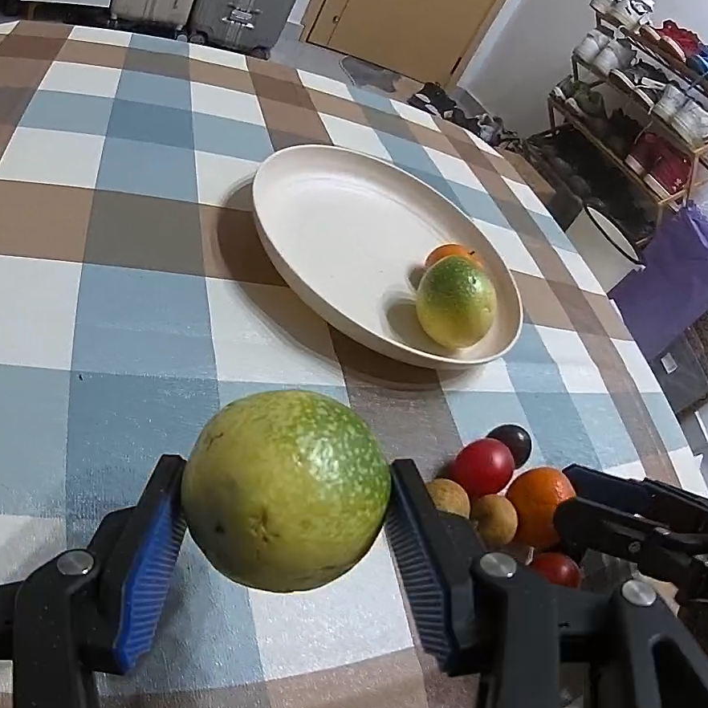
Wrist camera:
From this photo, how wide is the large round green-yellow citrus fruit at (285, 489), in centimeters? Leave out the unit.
4

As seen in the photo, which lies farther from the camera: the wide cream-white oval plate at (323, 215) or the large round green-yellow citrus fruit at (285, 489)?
wide cream-white oval plate

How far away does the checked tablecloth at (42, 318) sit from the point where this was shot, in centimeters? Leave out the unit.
20

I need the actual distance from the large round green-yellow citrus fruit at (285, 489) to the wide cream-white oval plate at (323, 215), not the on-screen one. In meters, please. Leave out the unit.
0.26

